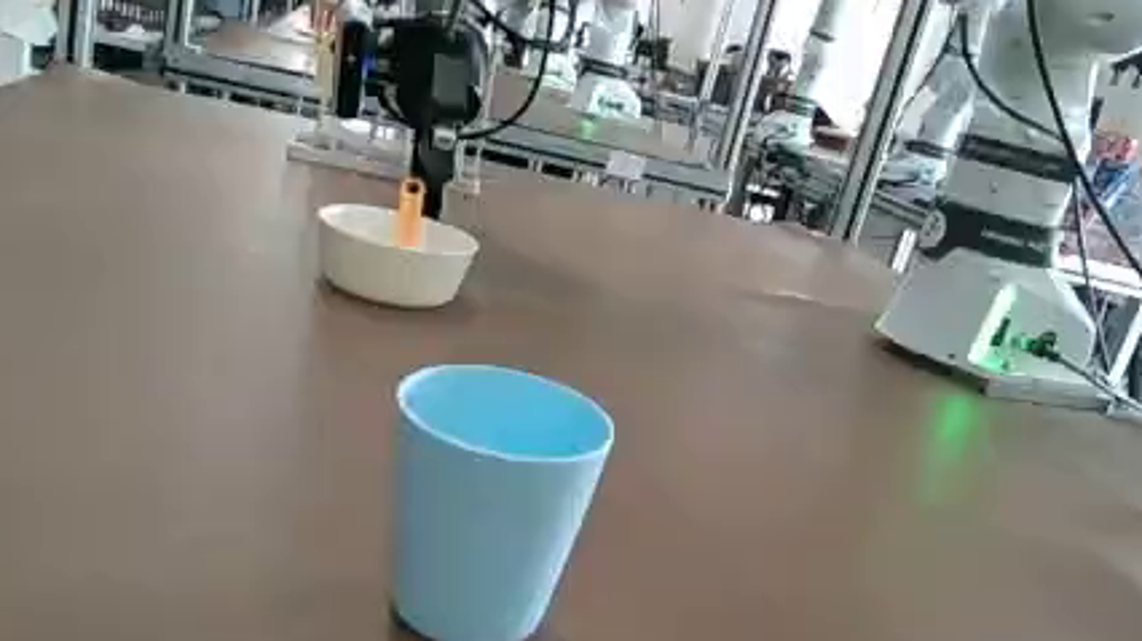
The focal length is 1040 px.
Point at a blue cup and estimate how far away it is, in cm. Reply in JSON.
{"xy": [475, 556], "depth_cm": 35.2}
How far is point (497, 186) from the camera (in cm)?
132.9
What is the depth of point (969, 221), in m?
0.944
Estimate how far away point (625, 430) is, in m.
0.625
